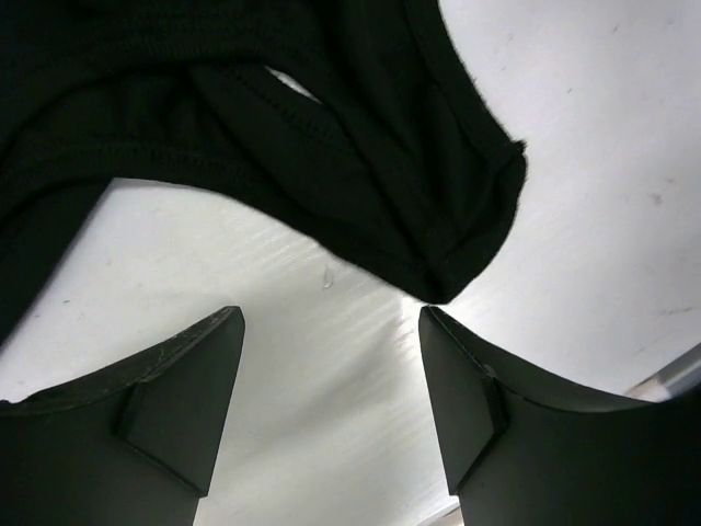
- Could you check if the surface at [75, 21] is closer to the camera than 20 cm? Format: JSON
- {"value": true}
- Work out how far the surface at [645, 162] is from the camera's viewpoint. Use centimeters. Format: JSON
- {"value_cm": 18.3}
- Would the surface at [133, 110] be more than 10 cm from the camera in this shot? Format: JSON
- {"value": true}
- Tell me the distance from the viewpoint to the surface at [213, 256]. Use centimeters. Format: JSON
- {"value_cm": 15.0}
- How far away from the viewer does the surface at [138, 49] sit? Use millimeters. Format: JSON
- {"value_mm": 126}
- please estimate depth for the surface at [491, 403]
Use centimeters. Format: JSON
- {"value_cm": 7.8}
